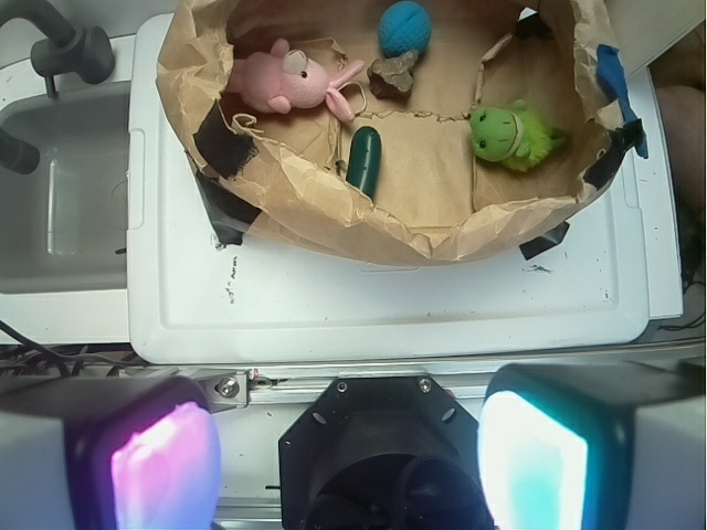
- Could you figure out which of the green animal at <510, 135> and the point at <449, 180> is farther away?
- The point at <449, 180>.
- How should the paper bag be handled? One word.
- Gently
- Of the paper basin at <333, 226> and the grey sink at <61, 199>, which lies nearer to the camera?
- The paper basin.
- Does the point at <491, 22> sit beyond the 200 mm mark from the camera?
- Yep.
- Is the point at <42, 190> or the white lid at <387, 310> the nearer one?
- The white lid at <387, 310>.
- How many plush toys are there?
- There are two plush toys.
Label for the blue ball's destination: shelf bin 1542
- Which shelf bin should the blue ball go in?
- The blue ball should go in shelf bin 1542.
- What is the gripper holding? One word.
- Nothing
